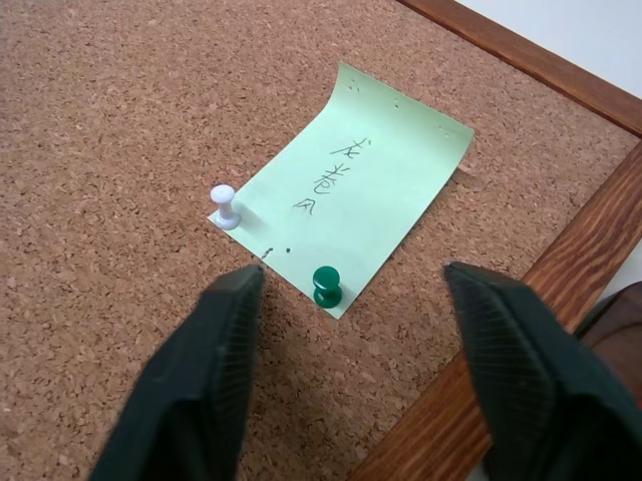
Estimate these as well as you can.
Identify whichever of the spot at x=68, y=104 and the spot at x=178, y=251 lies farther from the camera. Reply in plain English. Probably the spot at x=68, y=104.
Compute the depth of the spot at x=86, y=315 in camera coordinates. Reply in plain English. The depth is 10.3 cm.
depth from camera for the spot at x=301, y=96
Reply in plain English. That's 14.9 cm.
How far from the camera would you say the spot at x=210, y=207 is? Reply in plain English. It's roughly 12.2 cm from the lens.
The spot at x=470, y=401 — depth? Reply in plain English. I'd say 9.4 cm.
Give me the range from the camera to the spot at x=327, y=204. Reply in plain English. Roughly 12.3 cm from the viewpoint.
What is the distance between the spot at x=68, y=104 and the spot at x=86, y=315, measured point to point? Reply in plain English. Estimated: 8.6 cm.
